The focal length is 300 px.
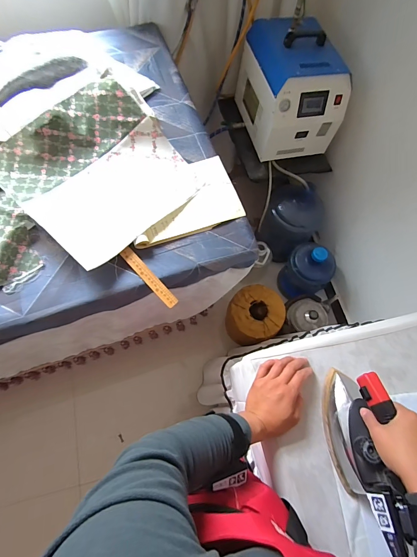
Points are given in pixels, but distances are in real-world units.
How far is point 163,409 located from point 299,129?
1.319 meters

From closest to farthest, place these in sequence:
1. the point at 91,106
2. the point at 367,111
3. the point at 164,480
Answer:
1. the point at 164,480
2. the point at 91,106
3. the point at 367,111

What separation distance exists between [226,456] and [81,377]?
3.427ft

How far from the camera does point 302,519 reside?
47.6 centimetres

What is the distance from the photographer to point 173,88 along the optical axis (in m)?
0.865

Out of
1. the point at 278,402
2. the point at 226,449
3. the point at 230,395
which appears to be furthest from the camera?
the point at 230,395

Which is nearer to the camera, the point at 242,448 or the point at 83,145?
the point at 242,448

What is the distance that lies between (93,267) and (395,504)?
24.01 inches

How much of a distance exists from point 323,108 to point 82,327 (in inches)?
40.80

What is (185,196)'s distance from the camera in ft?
2.352

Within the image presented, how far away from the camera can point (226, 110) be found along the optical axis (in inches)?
54.05

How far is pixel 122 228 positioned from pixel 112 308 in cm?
18.2

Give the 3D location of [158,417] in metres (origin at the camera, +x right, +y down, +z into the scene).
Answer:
(-0.232, 0.648, 1.381)

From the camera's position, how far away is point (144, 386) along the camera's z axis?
1379 mm

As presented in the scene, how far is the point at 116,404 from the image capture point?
1298 mm

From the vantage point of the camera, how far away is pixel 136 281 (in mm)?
647

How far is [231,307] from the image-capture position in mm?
1175

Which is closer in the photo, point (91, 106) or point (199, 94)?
point (91, 106)

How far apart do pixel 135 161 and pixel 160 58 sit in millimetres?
430

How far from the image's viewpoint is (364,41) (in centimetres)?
96.6

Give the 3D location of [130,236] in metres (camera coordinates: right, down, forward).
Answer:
(-0.174, -0.094, 0.659)

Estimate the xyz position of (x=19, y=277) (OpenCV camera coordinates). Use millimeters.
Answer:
(-410, -3, 641)

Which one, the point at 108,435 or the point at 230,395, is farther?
the point at 108,435
